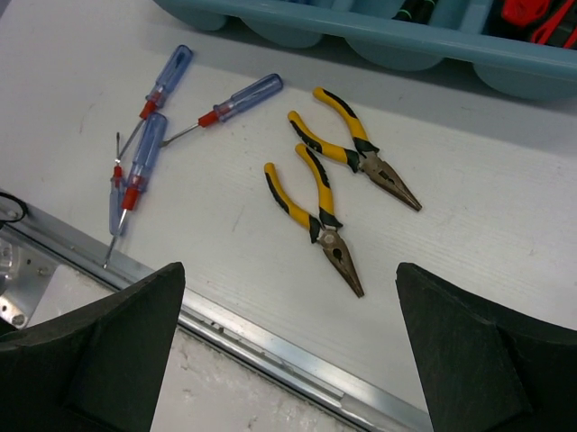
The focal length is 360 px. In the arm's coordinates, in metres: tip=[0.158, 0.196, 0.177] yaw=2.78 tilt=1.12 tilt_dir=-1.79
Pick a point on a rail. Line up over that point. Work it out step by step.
Rail: pixel (270, 346)
Spot straight below the gripper: (345, 294)
Offset right in the image ≈ -0.073 m
Offset up in the image ≈ -0.047 m
Image right, in the arm's axes = (cos(yaw), sin(yaw)) = (cos(2.78), sin(2.78)) = (-0.935, 0.354)
Image up, in the arm's axes = (-sin(yaw), cos(yaw)) = (-0.354, -0.935)
Move = offset right × image right + offset up × image up = -0.073 × (-0.935, 0.354) + (-0.047) × (-0.354, -0.935) = (0.085, 0.018) m
New position = tip + move = (0.158, 0.196) + (0.085, 0.018) = (0.243, 0.214) m
Distance to move = √(0.085² + 0.018²) = 0.087 m
Lined up already (within 0.02 m)? 0.087 ≥ 0.02, so no
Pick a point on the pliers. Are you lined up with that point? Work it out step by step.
Pliers: pixel (310, 219)
Spot straight below the gripper: (345, 294)
Offset right in the image ≈ -0.029 m
Offset up in the image ≈ 0.070 m
Image right, in the arm's axes = (cos(yaw), sin(yaw)) = (cos(2.78), sin(2.78)) = (-0.935, 0.354)
Image up, in the arm's axes = (-sin(yaw), cos(yaw)) = (-0.354, -0.935)
Move = offset right × image right + offset up × image up = -0.029 × (-0.935, 0.354) + 0.070 × (-0.354, -0.935) = (0.002, -0.076) m
New position = tip + move = (0.158, 0.196) + (0.002, -0.076) = (0.160, 0.120) m
Distance to move = √(0.002² + (-0.076)²) = 0.076 m
Lined up (within 0.02 m)? 0.076 ≥ 0.02, so no
